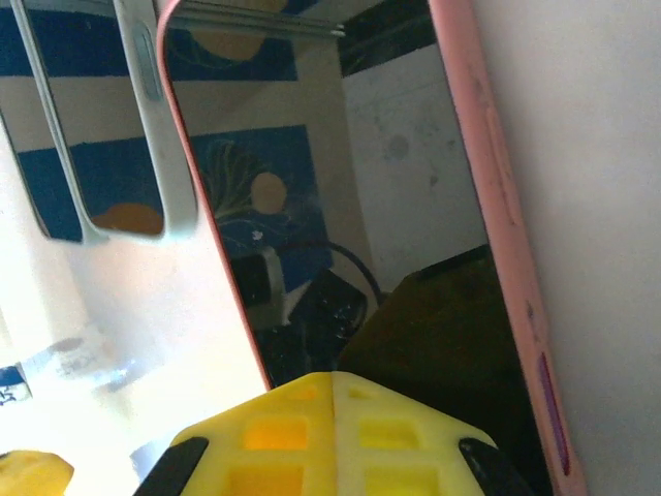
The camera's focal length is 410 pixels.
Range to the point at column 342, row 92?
Roughly 7.3 centimetres
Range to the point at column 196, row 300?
Roughly 14.8 centimetres
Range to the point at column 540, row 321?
Roughly 6.6 centimetres
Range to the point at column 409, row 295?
Roughly 7.6 centimetres
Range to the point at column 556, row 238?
Roughly 6.5 centimetres
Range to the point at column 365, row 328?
Roughly 8.5 centimetres
